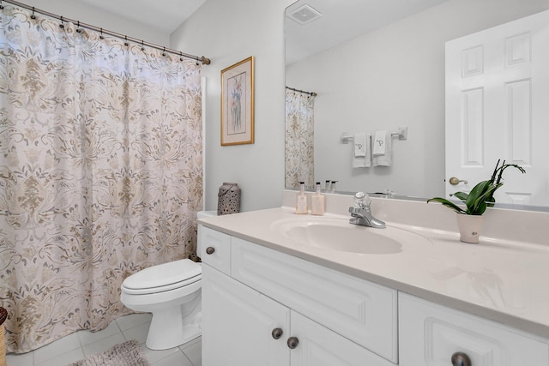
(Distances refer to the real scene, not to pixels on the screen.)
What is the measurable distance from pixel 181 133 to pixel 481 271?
1994 millimetres

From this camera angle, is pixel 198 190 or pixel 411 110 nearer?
pixel 411 110

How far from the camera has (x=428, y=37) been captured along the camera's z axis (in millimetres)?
1018

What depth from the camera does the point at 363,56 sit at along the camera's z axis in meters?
1.21

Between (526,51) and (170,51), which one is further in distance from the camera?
(170,51)

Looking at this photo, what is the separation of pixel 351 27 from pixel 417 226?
0.98 m

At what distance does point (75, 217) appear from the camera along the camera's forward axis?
5.40ft

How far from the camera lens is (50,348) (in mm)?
1537

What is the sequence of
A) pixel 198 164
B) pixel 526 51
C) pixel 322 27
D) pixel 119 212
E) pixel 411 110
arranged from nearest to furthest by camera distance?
pixel 526 51, pixel 411 110, pixel 322 27, pixel 119 212, pixel 198 164

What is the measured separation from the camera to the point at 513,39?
0.83 meters

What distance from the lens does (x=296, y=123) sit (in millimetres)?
1510

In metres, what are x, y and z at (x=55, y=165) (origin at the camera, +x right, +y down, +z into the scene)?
(-1.34, -0.11, 1.57)

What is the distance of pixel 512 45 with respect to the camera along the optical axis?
83cm

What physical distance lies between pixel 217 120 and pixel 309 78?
36.8 inches

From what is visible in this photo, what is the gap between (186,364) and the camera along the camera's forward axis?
1.41 m

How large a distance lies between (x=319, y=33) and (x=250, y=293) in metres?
1.33

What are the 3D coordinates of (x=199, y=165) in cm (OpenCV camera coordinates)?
(-63, -14, 215)

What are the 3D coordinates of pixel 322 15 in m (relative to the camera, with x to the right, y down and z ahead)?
(0.25, -0.89, 1.37)

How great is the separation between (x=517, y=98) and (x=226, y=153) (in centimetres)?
166

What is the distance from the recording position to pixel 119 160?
179 centimetres

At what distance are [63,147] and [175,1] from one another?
1.54m

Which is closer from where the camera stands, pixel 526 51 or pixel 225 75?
pixel 526 51

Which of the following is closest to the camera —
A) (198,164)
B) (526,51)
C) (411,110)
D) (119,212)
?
(526,51)
